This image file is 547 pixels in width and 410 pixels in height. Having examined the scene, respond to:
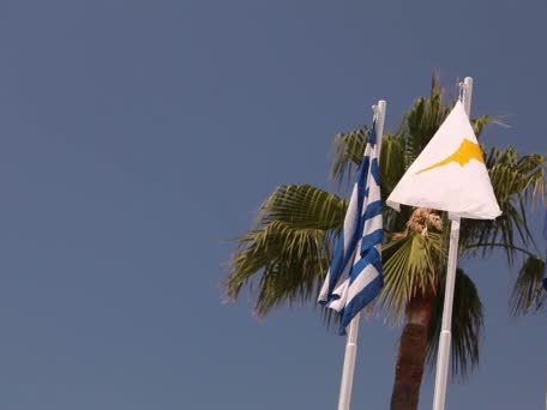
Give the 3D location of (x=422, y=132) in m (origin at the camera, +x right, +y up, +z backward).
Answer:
(2.00, 0.97, -17.98)

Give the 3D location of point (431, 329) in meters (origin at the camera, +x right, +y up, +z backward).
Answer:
(2.09, -1.64, -17.71)

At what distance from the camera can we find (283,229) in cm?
1745

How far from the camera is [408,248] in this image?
16.7 m

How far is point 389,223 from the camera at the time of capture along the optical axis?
18.2m

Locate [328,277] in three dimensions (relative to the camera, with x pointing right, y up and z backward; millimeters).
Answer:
(685, -911, -16816)

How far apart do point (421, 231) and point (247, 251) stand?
228 centimetres

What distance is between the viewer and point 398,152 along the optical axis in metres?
18.3

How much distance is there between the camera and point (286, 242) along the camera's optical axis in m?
17.3

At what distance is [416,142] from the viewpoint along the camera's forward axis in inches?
713

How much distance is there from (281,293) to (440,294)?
6.90 ft

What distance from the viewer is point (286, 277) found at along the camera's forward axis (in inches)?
688

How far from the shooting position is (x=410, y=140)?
18259 mm

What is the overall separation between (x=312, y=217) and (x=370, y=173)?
113 centimetres

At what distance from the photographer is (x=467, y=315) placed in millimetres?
17699

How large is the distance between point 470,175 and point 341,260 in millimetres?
2076

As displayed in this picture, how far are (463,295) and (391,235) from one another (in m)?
1.23

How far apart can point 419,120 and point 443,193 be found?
2.43m
